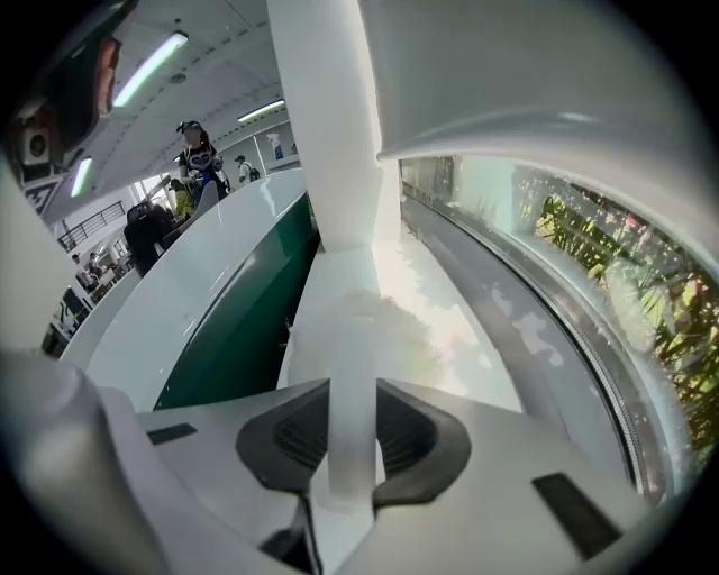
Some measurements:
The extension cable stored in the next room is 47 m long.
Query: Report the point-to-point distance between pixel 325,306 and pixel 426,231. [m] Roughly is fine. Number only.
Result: 0.28
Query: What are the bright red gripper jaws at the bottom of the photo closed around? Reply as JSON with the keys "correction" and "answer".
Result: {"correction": "The gripper jaws are black, not bright red.", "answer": "a white, bar-shaped handle"}
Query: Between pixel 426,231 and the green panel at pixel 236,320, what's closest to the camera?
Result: green panel at pixel 236,320
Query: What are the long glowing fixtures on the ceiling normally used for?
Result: They are normally used to light up a room.
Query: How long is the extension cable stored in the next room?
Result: The extension cable in the next room is 47 m long.
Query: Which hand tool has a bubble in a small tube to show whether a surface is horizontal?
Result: A spirit level
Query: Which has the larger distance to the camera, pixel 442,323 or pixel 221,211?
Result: pixel 221,211
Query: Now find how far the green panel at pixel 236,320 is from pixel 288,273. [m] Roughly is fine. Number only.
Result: 0.16
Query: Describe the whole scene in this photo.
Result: A wide-angle view shows a gripper with black jaws holding a white bar beside a window, with sunlit plants outside. To the left are a curved white surface and a dark green panel, and beyond them a large room with ceiling lights. Several people are in the background, including one wearing a cap.
